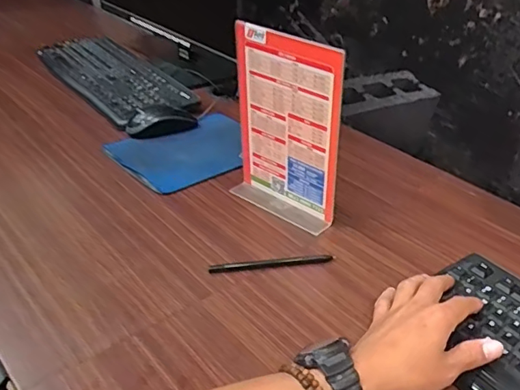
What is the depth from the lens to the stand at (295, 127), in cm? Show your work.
Edge pixels: (290, 35), (277, 217)
Real size parallel to the image plane: about 21.4 cm
Size in the image = sqrt((290 - 277)^2 + (217 - 35)^2) = 182 px
Focal length: about 510 px
Distance from the camera = focal length * real size / size in the image = 510 * 21.4 / 182 = 60.0 cm
